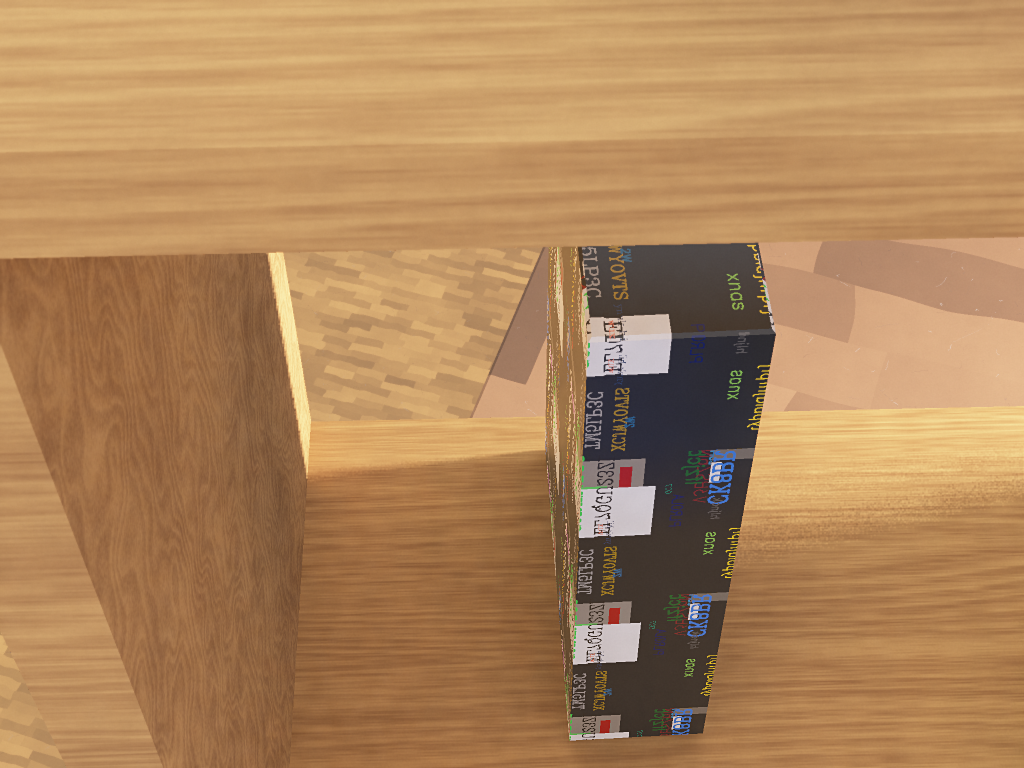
| the box at [649, 470]/the surface at [1005, 469] farther from lens | the surface at [1005, 469] |
| the surface at [586, 696] farther than the surface at [593, 347] by | 11.9 cm |
| closer to viewer the surface at [946, 51] vs the surface at [124, 718] | the surface at [946, 51] |
| measured depth of the surface at [920, 249] | 104.9 cm |
| spatial distance the box at [649, 470] to the surface at [586, 696] | 10.7 cm |
| depth reading for the surface at [591, 363] | 34.8 cm |
| Euclidean the surface at [946, 51]–the surface at [591, 363] | 16.3 cm |
